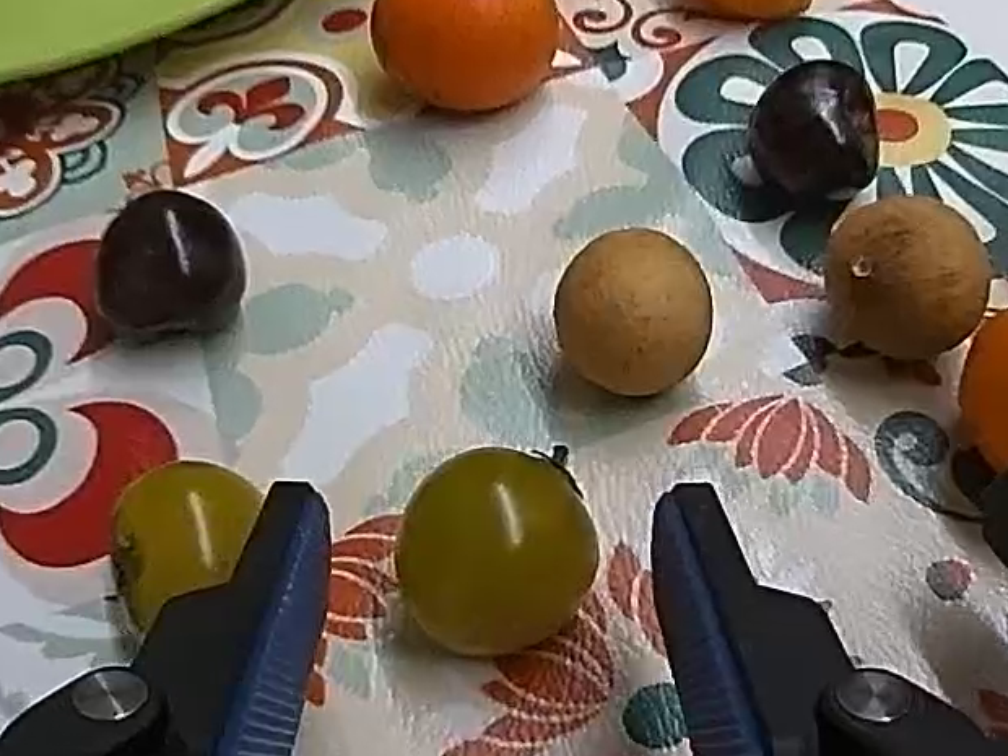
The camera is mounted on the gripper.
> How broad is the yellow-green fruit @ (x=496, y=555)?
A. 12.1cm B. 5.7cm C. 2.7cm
C.
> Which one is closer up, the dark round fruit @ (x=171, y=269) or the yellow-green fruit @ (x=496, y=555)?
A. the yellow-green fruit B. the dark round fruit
A.
